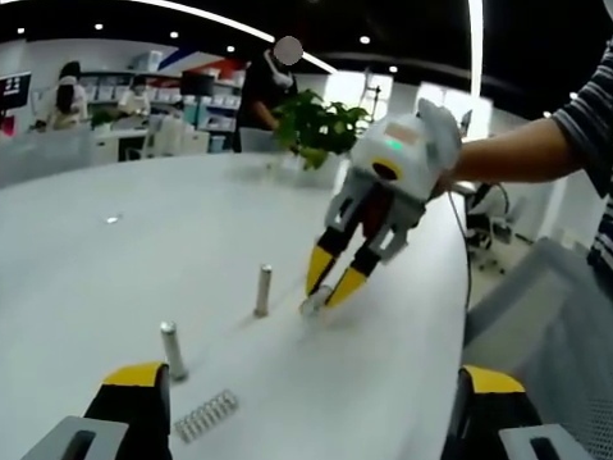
the point at (343, 344) range from camera = 0.25 m
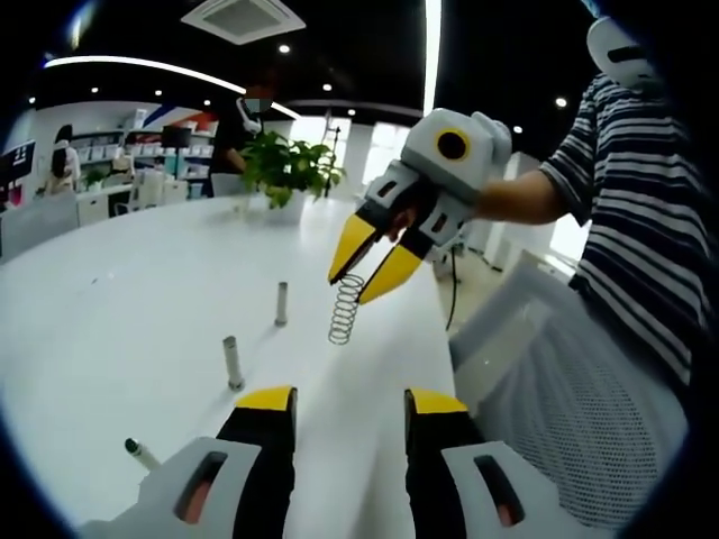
the point at (396, 172) range from camera = 0.19 m
